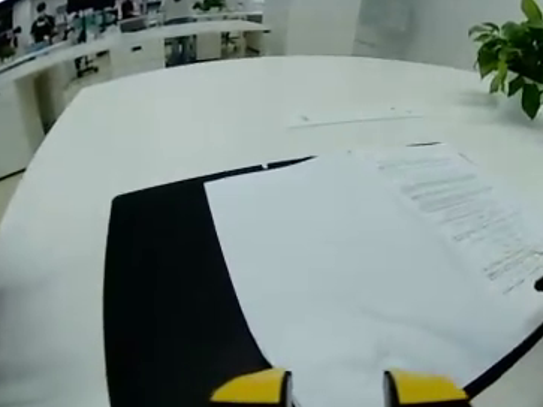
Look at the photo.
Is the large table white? Yes, the large table is white.
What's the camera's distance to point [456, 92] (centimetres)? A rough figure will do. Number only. 80
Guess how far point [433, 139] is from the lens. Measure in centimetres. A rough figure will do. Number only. 47
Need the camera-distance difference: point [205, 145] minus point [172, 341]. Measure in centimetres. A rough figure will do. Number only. 24
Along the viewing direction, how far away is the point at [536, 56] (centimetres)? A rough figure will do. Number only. 56
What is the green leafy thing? A plant.
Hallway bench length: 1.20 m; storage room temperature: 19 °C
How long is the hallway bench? The hallway bench is 1.20 m long.
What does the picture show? A white table in an office with papers lying on a black mat, a green plant at the right, and yellow-tipped gripper fingers at the bottom.
